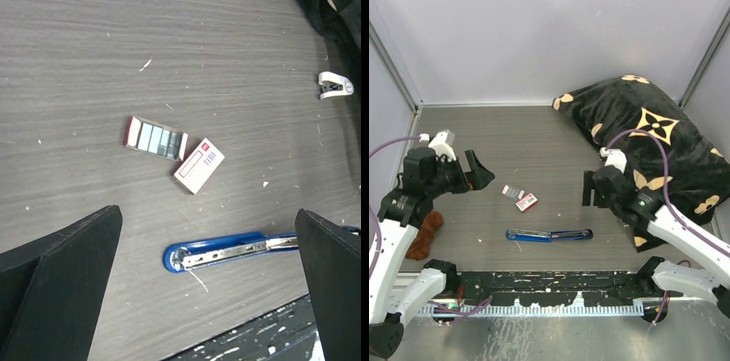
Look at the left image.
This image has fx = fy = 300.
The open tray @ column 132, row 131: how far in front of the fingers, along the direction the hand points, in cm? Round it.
Roughly 19 cm.
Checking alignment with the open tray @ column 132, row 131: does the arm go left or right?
Left.
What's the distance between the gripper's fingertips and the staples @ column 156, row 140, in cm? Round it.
Roughly 25 cm.
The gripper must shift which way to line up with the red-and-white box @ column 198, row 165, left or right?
Left.
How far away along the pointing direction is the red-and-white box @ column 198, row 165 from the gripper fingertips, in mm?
Roughly 181 mm.
